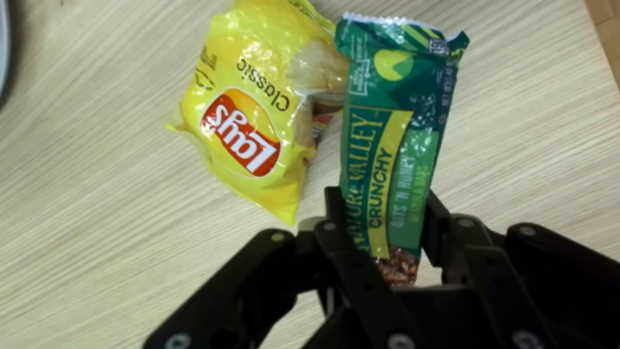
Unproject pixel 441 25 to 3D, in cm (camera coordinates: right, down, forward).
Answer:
(8.8, -10.2, 24.2)

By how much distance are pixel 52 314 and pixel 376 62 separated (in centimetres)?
42.8

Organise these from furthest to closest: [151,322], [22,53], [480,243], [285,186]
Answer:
[151,322]
[22,53]
[285,186]
[480,243]

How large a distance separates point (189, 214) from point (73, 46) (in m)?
0.160

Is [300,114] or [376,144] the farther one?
[300,114]

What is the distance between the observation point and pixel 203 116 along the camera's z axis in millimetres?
230

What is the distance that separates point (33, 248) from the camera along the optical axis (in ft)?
1.135

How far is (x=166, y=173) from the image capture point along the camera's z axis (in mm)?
303

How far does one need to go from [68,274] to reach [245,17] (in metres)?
0.311

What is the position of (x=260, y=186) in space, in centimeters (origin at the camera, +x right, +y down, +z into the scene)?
(-3.5, 0.8, 23.8)

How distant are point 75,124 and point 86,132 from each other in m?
0.011

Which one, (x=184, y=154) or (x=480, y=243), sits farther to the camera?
(x=184, y=154)

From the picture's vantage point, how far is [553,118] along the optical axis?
255mm

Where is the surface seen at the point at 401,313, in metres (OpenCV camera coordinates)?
(0.019, 0.030, 0.077)

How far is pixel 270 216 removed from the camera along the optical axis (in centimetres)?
30.9

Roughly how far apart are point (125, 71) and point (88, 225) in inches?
5.94

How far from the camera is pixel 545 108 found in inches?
10.00

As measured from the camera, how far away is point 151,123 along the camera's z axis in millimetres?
289

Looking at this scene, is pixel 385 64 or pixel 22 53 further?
pixel 22 53

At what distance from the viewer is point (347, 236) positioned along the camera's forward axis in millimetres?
121

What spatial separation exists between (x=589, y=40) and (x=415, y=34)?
0.188 meters

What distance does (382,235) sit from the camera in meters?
0.149

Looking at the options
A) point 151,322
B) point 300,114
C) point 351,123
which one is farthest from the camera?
point 151,322
